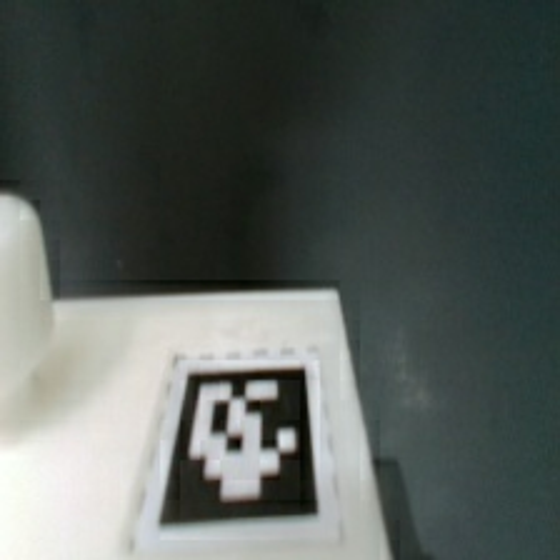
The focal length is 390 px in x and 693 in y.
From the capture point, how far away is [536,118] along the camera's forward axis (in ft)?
0.407

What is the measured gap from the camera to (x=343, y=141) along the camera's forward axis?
4.93 inches

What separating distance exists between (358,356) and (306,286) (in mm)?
25

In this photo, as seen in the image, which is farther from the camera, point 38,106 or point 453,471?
point 453,471

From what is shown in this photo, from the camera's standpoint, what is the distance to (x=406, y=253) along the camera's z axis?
0.134 m

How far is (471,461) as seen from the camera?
0.154 m

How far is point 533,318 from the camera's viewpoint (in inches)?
5.51

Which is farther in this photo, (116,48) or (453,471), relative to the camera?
(453,471)

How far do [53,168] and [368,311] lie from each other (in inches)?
4.23

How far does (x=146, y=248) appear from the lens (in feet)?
0.437

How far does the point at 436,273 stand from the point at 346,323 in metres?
0.032

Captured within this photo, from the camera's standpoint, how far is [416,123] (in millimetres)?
124

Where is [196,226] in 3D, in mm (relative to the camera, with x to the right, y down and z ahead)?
(-29, -9, 131)

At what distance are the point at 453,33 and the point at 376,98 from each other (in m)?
0.025

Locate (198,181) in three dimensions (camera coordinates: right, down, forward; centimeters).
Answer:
(-2.8, -1.7, 12.8)

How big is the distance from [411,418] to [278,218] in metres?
0.067

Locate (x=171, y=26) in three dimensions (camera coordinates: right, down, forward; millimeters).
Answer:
(-33, -42, 117)

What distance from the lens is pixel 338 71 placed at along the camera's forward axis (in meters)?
0.121

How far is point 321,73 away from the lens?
121 millimetres

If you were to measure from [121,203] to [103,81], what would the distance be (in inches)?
0.87
